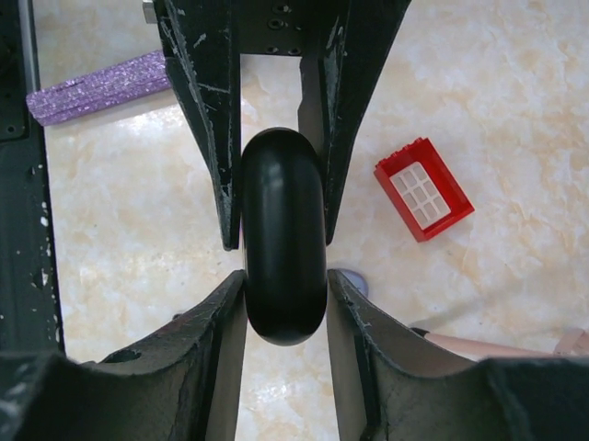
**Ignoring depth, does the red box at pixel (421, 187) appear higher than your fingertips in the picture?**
Yes.

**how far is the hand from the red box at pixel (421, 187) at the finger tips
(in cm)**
35.3 cm.

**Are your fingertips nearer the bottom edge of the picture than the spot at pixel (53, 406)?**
No.

